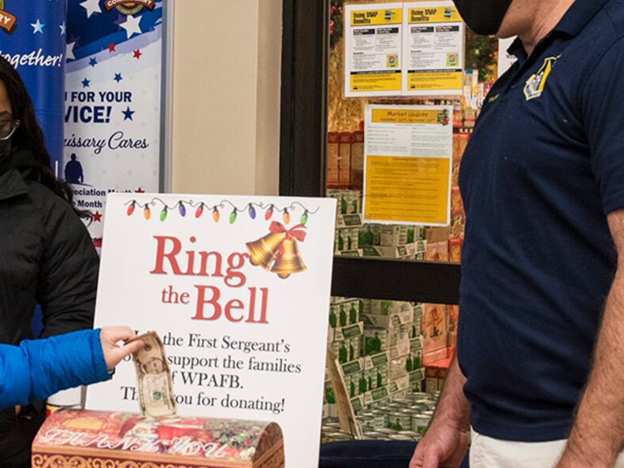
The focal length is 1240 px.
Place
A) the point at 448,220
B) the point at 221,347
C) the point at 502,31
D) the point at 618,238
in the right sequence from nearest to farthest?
the point at 618,238
the point at 502,31
the point at 221,347
the point at 448,220

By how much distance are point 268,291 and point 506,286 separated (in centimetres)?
59

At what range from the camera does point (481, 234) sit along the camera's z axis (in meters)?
1.83

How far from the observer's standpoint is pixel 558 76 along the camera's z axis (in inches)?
68.0

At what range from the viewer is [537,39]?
6.12 ft

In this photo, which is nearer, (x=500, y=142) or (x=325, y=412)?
(x=500, y=142)

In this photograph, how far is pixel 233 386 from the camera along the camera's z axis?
2.24 metres

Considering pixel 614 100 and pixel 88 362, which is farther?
pixel 88 362

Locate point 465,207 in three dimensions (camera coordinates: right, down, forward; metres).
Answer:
(0.24, -0.04, 1.96)

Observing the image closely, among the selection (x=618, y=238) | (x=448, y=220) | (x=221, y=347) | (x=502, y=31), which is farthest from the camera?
(x=448, y=220)

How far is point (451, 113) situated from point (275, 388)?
1115mm

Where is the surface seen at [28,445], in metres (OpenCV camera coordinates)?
(-0.56, 0.42, 2.44)

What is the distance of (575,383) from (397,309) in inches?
56.4

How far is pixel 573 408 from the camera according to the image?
5.70ft

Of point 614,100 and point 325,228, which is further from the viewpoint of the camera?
point 325,228

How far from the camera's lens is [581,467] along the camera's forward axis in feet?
5.39

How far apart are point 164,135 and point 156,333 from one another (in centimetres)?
119

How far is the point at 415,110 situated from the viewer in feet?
10.2

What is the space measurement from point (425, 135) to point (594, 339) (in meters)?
1.45

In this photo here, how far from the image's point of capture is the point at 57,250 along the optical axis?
96.1 inches

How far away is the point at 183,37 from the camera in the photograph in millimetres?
3222

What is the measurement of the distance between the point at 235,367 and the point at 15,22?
1241 millimetres

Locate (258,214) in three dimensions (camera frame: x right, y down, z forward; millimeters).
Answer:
(-98, -35, 2279)
